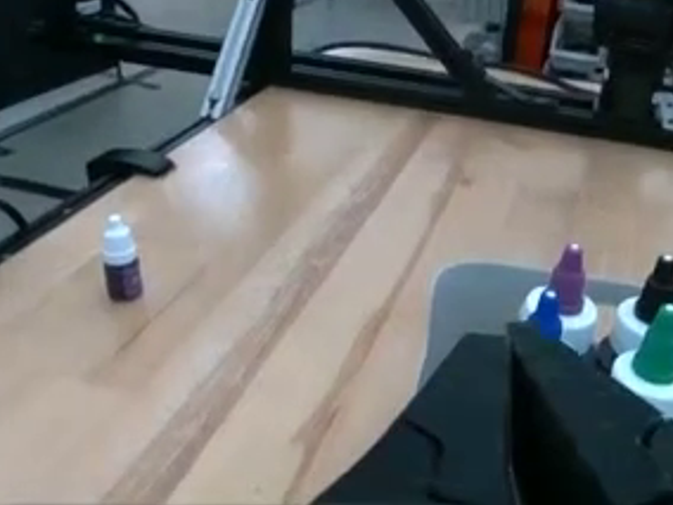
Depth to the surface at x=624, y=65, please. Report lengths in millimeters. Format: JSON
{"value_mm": 676}
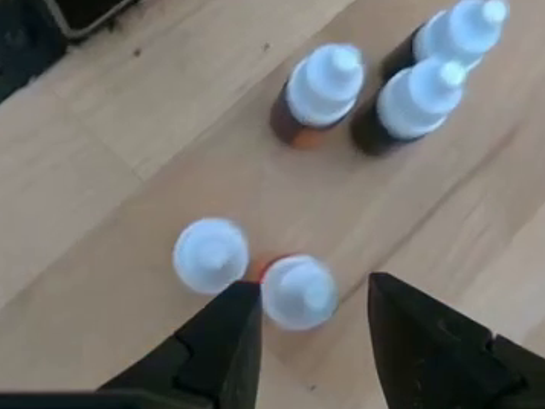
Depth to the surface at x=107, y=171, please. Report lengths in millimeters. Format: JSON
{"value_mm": 146}
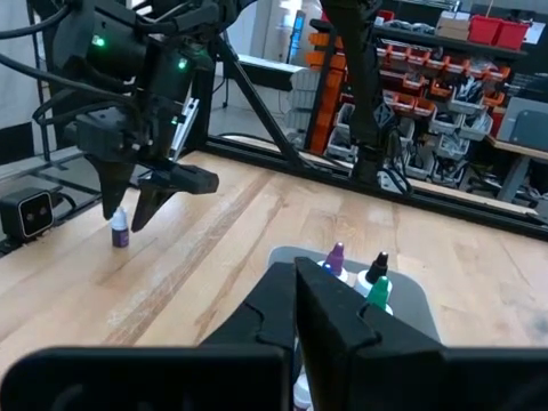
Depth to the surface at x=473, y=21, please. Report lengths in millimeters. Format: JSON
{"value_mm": 1977}
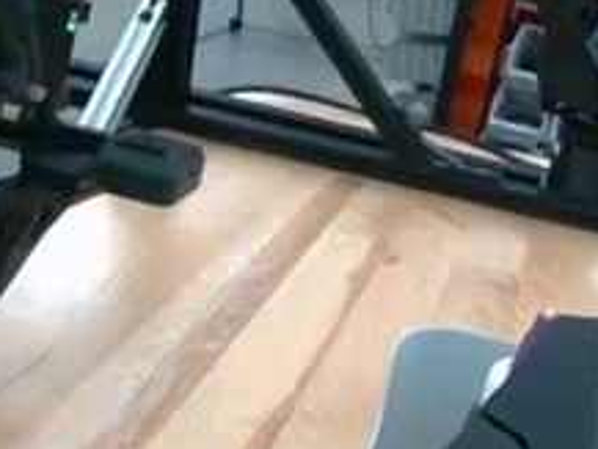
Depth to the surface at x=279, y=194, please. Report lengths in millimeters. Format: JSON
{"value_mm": 702}
